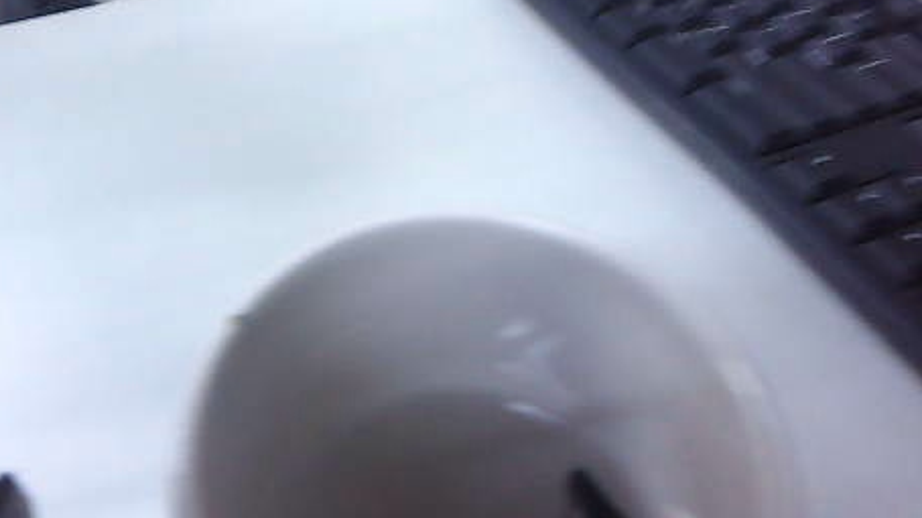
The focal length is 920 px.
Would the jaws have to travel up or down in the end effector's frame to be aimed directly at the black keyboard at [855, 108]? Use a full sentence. For pointing at the black keyboard at [855, 108], the required vertical shift in the gripper frame is down.
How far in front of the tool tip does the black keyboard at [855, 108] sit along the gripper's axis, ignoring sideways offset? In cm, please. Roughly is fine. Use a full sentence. Measured along the approach axis, the fingertips are short of the black keyboard at [855, 108] by 22 cm.
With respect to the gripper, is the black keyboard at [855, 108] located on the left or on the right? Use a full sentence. With the gripper as reference, the black keyboard at [855, 108] sits to the right.
